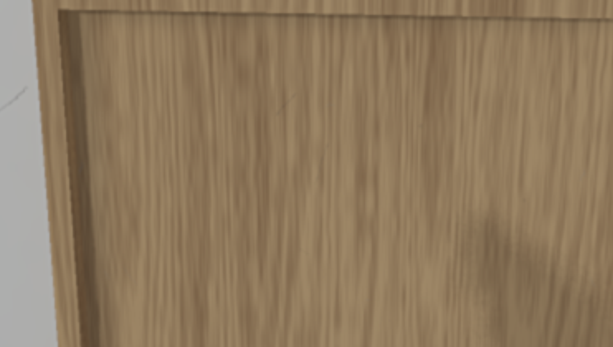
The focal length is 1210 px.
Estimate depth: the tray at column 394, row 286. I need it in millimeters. About 385 mm from the camera.
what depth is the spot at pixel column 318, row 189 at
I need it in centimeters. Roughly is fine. About 38 cm.
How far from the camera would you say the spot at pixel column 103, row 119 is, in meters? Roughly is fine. Around 0.37 m.
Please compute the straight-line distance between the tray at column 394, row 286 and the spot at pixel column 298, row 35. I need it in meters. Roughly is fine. They're about 0.09 m apart.
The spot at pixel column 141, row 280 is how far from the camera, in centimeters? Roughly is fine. 39 cm or so.
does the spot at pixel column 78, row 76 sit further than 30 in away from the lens No
